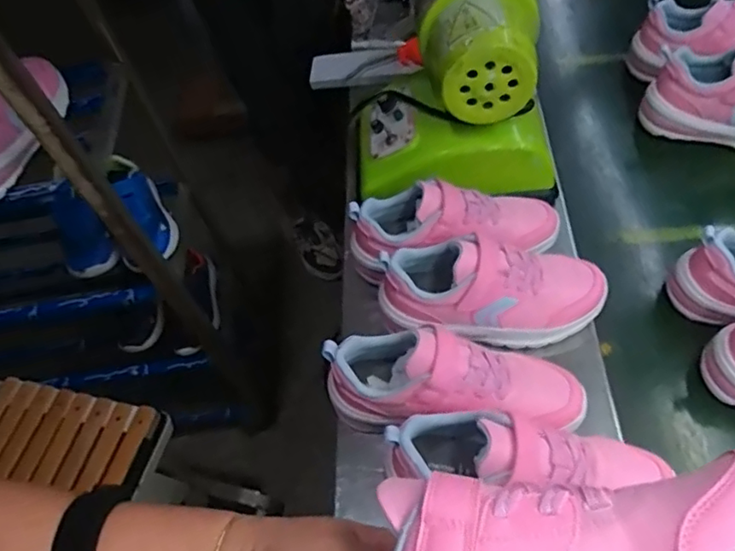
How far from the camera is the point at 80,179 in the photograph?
2.277 ft

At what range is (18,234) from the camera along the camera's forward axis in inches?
40.19

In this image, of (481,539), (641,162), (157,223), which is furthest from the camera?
(157,223)

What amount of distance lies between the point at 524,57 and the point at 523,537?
0.476 metres

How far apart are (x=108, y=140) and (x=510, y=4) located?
1.786 feet

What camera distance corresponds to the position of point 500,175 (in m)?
0.687

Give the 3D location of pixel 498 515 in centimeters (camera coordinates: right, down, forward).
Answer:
(5.3, 9.7, 23.8)

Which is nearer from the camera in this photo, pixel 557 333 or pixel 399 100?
pixel 557 333

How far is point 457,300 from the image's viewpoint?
0.558 metres

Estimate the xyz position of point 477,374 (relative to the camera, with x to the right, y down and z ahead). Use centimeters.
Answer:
(9.3, 8.4, 50.1)

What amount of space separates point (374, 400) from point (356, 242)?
0.664 ft

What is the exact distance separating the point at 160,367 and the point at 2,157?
1.703ft

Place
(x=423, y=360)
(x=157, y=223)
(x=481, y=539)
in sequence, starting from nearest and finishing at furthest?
(x=481, y=539) < (x=423, y=360) < (x=157, y=223)

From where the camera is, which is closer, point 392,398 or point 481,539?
point 481,539

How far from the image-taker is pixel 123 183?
898mm

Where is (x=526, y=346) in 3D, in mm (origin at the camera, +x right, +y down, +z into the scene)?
(158, 71, 590)

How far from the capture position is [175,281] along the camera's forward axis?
0.895m

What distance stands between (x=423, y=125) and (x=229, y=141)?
969mm

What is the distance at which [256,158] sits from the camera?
61.02 inches

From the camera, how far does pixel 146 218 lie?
36.49 inches

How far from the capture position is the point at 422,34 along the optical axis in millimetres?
651

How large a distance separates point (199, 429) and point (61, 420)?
0.490 metres

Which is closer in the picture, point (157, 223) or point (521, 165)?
point (521, 165)
